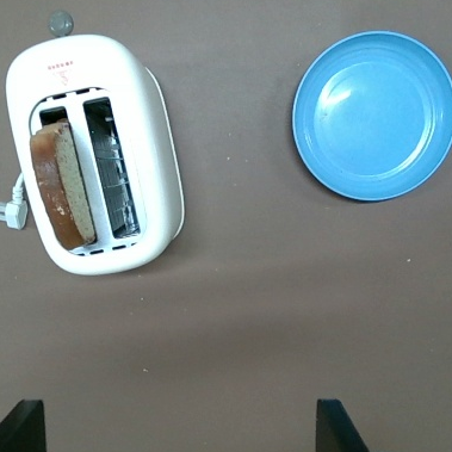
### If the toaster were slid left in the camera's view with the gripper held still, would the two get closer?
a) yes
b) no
b)

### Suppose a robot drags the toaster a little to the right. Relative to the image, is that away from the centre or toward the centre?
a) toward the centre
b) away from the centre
a)

